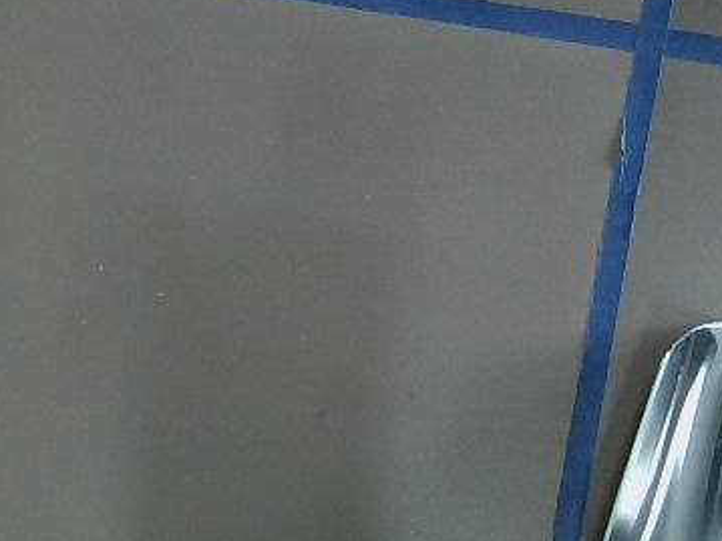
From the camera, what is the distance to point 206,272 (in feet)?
1.104

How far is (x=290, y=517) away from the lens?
0.337 metres

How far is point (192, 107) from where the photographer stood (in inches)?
13.17

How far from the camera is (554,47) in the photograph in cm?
32.0

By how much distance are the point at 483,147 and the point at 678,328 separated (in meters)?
0.093

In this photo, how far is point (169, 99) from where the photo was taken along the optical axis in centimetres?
33.5

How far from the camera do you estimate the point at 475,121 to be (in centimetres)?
32.4

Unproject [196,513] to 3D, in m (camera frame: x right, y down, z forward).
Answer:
(-0.059, 0.087, 0.340)

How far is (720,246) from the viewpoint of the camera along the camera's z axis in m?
0.317

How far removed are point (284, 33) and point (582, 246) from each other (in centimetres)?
13.0

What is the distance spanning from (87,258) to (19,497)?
9.0 centimetres

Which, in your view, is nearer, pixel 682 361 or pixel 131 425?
pixel 682 361

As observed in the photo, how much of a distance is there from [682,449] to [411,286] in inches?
4.22

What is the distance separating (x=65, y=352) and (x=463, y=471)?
149 mm

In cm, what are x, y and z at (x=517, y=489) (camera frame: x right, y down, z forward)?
(5.5, 7.7, 32.8)

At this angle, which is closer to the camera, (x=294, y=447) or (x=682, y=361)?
(x=682, y=361)

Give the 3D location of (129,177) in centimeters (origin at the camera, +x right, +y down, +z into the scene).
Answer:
(-8.3, -3.3, 33.8)

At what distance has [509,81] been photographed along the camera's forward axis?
323 mm

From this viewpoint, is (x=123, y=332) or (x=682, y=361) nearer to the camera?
(x=682, y=361)

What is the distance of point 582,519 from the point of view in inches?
12.85

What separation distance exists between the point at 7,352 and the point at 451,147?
0.579 ft
